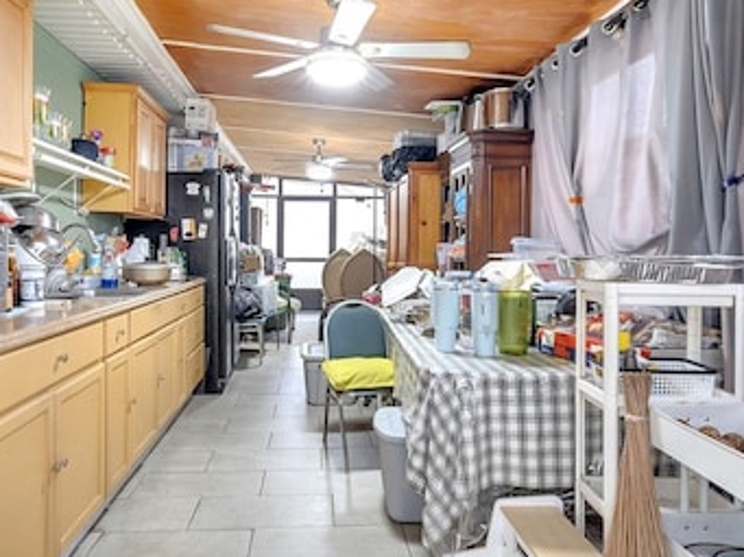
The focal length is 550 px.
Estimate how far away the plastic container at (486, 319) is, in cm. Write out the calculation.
Opposite edges: (484, 282), (484, 357)
True size ~ 28.0 cm
Size in the image = 357 - 282 = 75 px
Depth = focal length * true size / size in the image = 550 * 28.0 / 75 = 205.3 cm
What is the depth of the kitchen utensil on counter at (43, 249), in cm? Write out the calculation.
Opposite edges: (15, 247), (67, 247)
True size ~ 25.4 cm
Size in the image = 67 - 15 = 52 px
Depth = focal length * true size / size in the image = 550 * 25.4 / 52 = 268.7 cm
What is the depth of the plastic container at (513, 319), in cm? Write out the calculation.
Opposite edges: (516, 290), (515, 356)
True size ~ 25.3 cm
Size in the image = sqrt((516 - 515)**2 + (356 - 290)**2) = 66 px
Depth = focal length * true size / size in the image = 550 * 25.3 / 66 = 210.8 cm
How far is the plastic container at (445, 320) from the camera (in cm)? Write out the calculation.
Opposite edges: (445, 280), (445, 352)
True size ~ 28.4 cm
Size in the image = 352 - 280 = 72 px
Depth = focal length * true size / size in the image = 550 * 28.4 / 72 = 216.9 cm
